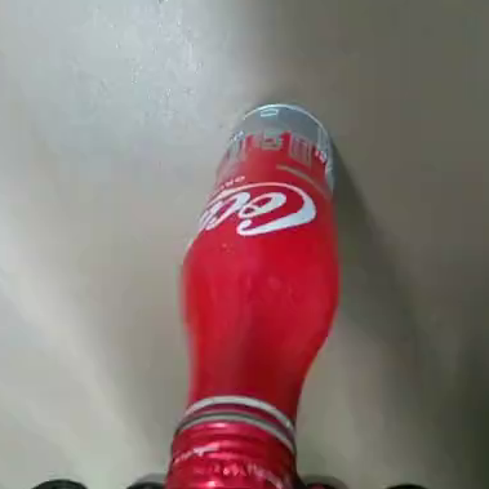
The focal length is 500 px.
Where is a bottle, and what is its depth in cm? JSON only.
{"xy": [259, 272], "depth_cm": 13.7}
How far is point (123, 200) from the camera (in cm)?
27.2
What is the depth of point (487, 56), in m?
0.21
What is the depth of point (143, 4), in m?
0.21
